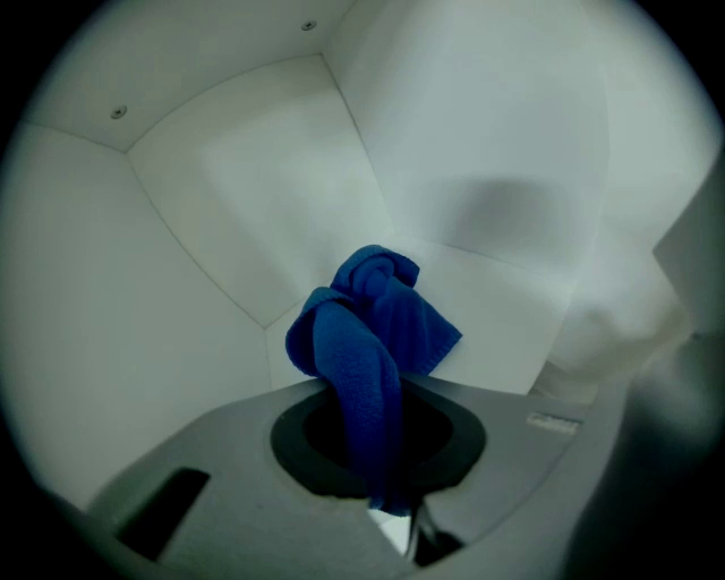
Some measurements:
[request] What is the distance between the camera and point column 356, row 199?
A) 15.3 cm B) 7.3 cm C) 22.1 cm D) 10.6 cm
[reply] C) 22.1 cm
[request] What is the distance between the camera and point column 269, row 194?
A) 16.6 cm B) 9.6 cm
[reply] A) 16.6 cm
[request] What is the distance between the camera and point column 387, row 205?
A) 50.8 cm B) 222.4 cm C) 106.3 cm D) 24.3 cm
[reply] D) 24.3 cm
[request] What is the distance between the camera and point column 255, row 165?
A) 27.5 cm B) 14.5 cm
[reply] B) 14.5 cm
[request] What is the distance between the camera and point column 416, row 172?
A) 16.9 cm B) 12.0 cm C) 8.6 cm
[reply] A) 16.9 cm
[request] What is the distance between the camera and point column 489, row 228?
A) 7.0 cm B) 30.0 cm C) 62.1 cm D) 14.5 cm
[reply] D) 14.5 cm
